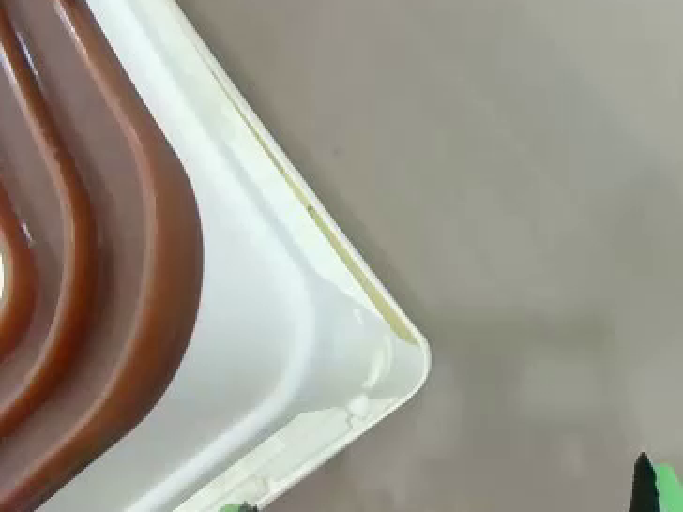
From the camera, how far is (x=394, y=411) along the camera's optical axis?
0.792 ft

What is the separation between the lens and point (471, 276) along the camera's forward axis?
0.24 m

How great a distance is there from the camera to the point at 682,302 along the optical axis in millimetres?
222

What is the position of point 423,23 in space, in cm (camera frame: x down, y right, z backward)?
(-9.6, 3.2, -26.8)

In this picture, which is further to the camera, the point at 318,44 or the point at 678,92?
the point at 318,44

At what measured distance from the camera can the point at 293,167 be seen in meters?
0.27

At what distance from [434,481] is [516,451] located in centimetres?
3.2

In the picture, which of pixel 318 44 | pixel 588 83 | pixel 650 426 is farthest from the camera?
pixel 318 44

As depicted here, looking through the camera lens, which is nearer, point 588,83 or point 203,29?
point 588,83

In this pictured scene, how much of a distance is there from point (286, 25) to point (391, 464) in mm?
185

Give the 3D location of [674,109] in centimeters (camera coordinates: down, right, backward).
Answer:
(-5.7, 12.6, -23.5)

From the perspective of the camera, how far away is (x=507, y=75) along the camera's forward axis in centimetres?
25.5

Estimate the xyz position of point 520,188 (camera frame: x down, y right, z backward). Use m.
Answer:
(-0.025, 0.066, -0.245)

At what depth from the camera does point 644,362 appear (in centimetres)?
22.2

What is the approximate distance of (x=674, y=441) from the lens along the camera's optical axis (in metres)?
0.21

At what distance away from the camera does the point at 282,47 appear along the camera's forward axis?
28.2 cm

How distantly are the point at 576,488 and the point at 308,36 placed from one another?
0.685 ft

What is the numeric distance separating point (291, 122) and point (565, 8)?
0.12 metres

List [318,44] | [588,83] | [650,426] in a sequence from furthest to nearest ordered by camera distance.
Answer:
[318,44] > [588,83] > [650,426]

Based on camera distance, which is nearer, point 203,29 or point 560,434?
point 560,434

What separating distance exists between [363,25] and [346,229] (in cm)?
8.8

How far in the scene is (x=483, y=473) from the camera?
230mm

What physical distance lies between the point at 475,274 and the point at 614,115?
82mm
